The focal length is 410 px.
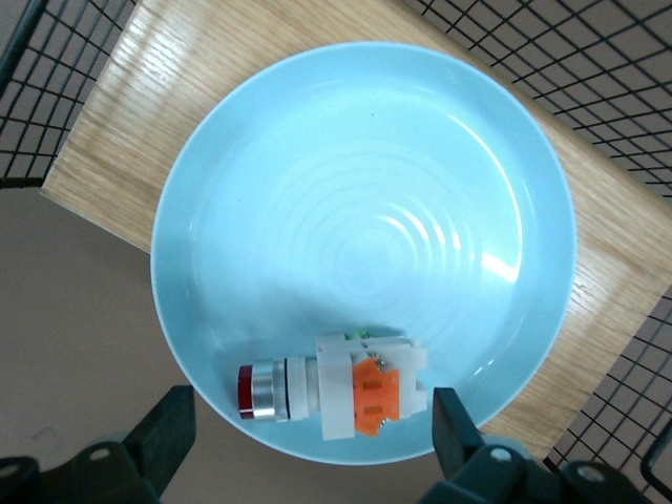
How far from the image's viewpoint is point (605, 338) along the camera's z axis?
0.216m

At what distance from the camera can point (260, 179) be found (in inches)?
7.06

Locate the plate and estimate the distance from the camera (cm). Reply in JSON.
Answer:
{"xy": [420, 189], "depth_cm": 18.8}

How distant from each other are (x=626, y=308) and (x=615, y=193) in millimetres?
62

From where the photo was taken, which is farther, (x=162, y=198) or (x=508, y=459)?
(x=162, y=198)

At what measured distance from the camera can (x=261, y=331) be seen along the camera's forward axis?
0.192 m

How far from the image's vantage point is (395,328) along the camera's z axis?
7.78 inches

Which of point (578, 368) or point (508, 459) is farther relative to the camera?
point (578, 368)

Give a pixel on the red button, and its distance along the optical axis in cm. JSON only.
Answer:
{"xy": [336, 386], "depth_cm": 16.9}

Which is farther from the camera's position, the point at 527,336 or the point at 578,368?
the point at 578,368

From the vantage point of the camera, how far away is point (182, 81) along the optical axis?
0.172 m

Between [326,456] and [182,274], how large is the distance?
106 millimetres

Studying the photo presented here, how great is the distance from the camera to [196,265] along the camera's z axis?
0.180 m

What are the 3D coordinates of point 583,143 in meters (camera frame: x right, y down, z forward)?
(0.118, -0.055, 0.195)

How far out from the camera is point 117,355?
1.145 feet

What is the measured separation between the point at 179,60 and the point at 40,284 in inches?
10.36

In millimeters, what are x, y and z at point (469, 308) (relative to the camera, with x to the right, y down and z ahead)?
(64, 25, 200)

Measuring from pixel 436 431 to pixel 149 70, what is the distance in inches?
7.21

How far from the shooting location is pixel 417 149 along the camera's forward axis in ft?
0.602
